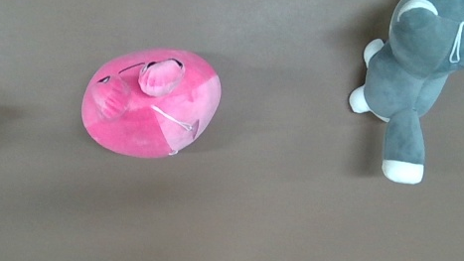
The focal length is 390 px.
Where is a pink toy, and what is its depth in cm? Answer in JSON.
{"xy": [152, 101], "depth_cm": 45.0}
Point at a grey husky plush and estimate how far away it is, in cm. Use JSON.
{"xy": [425, 70], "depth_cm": 47.5}
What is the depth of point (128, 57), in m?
0.489
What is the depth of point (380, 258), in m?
0.662
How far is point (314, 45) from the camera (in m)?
0.580
